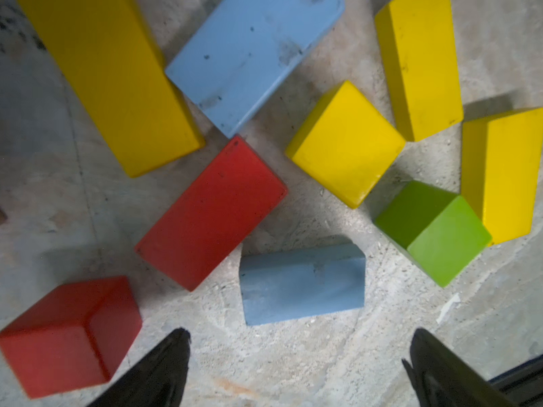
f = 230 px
Q1. I need to line up with the green cube at pixel (436, 232). How far sideways? Round it. Use a full sentence.
A1. Relative to the jaws, the side-to-side position of the green cube at pixel (436, 232) is 6 cm right.

Q2. Suppose you drive the end effector forward by 0.8 cm. Would you still come up short of the blue building block at pixel (301, 284)?
A2. yes

Q3. How far forward of the tool tip is the green cube at pixel (436, 232), along the tool axis? Round it. Use a full sentence.
A3. The forward offset of the green cube at pixel (436, 232) from the gripper's fingertips along the tool axis is 2 cm.

